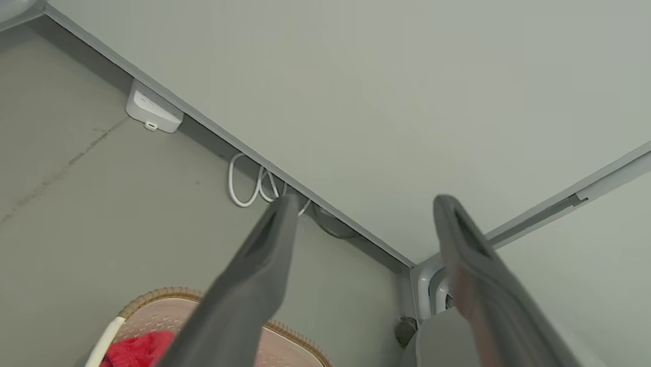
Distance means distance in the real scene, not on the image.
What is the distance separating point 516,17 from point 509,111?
167mm

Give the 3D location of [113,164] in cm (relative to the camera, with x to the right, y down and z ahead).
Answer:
(-33.6, -3.1, 63.9)

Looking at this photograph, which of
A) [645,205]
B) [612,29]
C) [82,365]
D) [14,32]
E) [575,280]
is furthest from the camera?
[575,280]

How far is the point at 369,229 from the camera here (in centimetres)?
87.1

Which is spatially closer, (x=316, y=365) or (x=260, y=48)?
(x=316, y=365)

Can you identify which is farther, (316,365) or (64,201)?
(64,201)

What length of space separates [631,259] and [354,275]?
27.85 inches

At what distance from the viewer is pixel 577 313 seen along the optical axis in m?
1.002

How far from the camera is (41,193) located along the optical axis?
1.777 feet

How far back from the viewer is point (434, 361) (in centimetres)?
64.1

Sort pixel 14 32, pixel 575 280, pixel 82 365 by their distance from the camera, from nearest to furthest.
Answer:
1. pixel 82 365
2. pixel 14 32
3. pixel 575 280

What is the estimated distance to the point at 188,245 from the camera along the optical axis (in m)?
0.644

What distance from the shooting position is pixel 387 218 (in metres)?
0.842

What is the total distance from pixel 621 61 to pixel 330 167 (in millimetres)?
559

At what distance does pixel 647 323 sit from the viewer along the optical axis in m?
0.995

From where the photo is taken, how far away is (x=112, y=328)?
351mm

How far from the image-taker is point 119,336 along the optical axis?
0.402m

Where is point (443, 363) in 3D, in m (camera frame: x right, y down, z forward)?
(0.205, 0.314, 0.622)

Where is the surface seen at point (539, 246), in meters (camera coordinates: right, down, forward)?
(0.522, 0.154, 0.845)

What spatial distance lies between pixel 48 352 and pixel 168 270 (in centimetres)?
17.5

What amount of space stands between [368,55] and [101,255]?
491 mm

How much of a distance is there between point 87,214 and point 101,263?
7.5cm

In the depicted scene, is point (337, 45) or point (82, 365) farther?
point (337, 45)
